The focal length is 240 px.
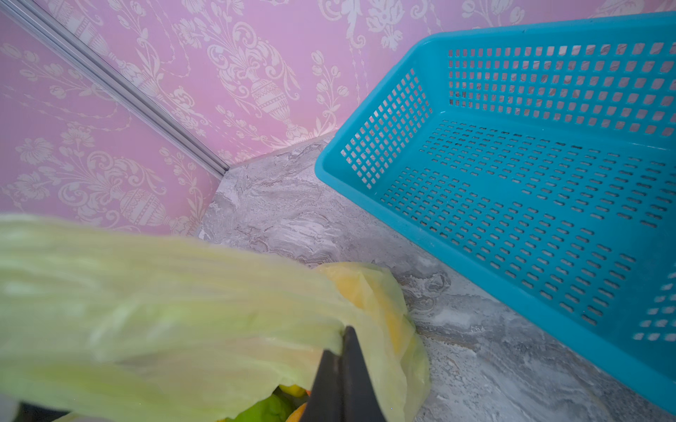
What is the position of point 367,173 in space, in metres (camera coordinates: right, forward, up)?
(0.042, 0.364, 0.047)

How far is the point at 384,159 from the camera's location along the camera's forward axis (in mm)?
372

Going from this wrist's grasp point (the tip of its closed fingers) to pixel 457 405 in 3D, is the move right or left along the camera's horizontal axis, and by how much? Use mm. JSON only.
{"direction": "right", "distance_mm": 107}

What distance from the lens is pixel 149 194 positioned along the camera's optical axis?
0.60 meters

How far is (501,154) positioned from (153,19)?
24.65 inches

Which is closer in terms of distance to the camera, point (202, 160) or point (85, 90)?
point (85, 90)

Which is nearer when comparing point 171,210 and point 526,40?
point 526,40

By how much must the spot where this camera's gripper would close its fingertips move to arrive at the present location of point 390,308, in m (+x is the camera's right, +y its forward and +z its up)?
(0.051, 0.141, -0.045)

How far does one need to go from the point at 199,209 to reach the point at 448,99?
0.70m

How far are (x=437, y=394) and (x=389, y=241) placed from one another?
162 mm

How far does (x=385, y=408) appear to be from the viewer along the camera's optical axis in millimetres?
130

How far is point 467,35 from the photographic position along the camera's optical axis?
302 mm

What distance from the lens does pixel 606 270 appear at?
208mm

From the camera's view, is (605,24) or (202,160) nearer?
(605,24)

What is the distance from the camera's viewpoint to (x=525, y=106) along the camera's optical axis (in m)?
0.30

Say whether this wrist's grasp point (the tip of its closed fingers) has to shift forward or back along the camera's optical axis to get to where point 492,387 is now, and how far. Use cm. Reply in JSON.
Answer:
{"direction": "forward", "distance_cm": 11.4}

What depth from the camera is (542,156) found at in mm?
283

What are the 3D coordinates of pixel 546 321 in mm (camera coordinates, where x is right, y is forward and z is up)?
(119, 136, -62)

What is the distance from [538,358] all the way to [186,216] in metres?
0.77

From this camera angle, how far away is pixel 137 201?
579 millimetres

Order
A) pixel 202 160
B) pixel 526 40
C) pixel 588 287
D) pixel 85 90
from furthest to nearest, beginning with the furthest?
pixel 202 160, pixel 85 90, pixel 526 40, pixel 588 287

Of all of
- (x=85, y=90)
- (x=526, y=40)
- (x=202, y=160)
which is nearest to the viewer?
(x=526, y=40)

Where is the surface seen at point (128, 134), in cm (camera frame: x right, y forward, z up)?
(-51.5, 57.5, 16.3)

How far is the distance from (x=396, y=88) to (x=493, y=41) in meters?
0.12

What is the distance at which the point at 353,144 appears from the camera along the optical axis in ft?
1.13

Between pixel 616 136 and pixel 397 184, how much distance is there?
239 mm

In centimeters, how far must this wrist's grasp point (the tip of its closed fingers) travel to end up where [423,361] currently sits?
18.3
